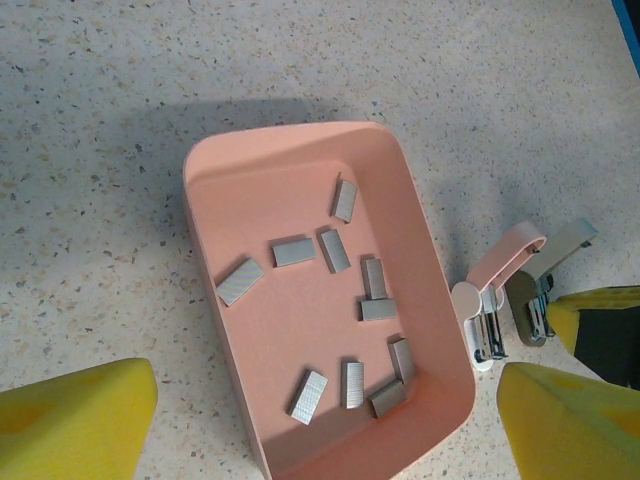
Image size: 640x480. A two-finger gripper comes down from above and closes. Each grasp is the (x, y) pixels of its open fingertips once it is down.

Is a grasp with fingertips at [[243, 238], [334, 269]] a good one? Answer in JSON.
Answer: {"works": false, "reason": "blocked"}

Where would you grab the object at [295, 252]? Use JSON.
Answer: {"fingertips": [[284, 224], [298, 283]]}

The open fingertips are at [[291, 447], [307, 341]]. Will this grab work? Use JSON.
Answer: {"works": true}

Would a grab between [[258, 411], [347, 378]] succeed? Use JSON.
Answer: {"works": false, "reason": "blocked"}

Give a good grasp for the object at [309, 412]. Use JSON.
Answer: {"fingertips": [[283, 385], [324, 407]]}

